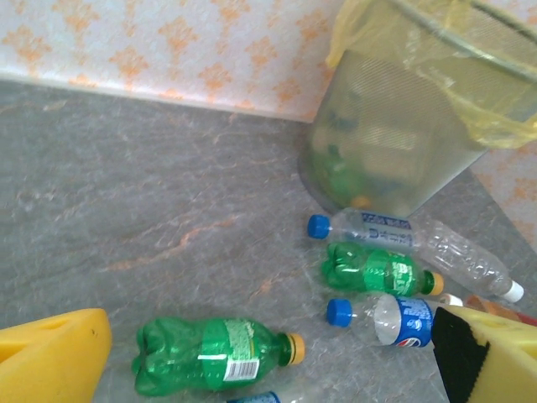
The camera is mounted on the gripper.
**Question:** To centre the blue label at pixel column 416, row 314 in the shot, which way should the camera pan, left or right?
**Answer:** Right.

**Question:** If this photo were rotated 90 degrees counterclockwise, would the blue label at pixel column 416, row 314 end up nearer the top or bottom?
**Answer:** Top.

**Question:** In the camera's view, which way, right or left, should the green bottle at pixel column 355, row 268 be pushed to move it away from the gripper?
**Answer:** Right.

